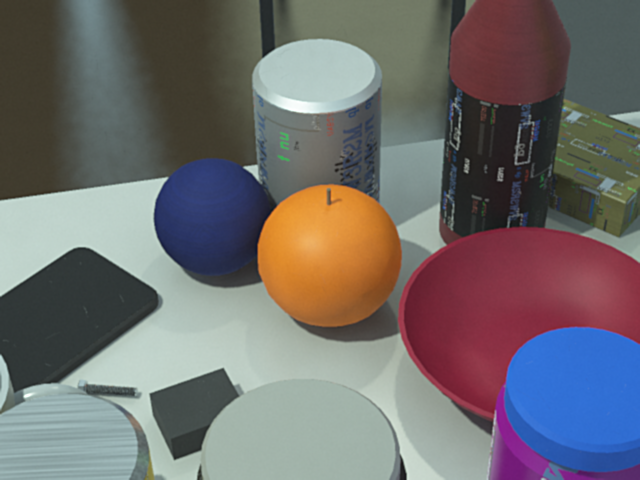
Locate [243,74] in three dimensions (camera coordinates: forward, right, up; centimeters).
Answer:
(239.7, -15.6, 33.8)

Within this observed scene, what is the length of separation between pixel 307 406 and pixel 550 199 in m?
0.307

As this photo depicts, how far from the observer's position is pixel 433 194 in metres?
0.754

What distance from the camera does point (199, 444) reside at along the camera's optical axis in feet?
1.957

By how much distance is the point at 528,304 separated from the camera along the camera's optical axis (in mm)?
670

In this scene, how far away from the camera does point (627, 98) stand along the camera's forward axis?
2.309 metres

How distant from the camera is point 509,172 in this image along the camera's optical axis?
658 mm

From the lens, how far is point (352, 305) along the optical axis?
0.628m

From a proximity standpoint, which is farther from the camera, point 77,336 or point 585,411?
point 77,336

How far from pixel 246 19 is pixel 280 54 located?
1.925 meters

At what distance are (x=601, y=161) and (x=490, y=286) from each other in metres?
0.123

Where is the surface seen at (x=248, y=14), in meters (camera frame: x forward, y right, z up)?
(2.578, -0.157, 0.496)

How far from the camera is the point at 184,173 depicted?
0.668m

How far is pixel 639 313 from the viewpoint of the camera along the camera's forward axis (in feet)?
2.110

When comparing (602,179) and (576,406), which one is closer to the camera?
(576,406)

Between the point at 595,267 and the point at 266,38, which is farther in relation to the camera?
the point at 266,38

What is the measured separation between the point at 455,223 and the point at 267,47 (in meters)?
1.727
